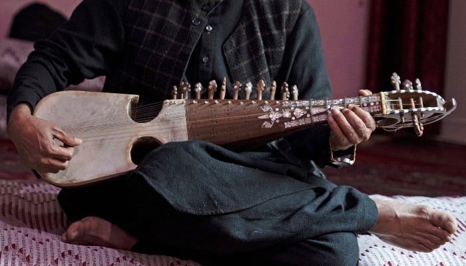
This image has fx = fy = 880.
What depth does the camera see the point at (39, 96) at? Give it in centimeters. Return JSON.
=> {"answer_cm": 197.8}
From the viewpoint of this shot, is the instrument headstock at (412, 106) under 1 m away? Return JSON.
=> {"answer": false}
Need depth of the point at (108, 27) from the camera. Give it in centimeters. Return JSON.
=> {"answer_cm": 209.7}
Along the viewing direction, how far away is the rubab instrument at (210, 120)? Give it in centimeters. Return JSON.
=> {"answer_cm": 191.2}
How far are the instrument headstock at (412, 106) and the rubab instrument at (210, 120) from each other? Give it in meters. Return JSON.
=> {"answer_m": 0.432}
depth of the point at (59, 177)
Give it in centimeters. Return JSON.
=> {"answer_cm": 186.6}
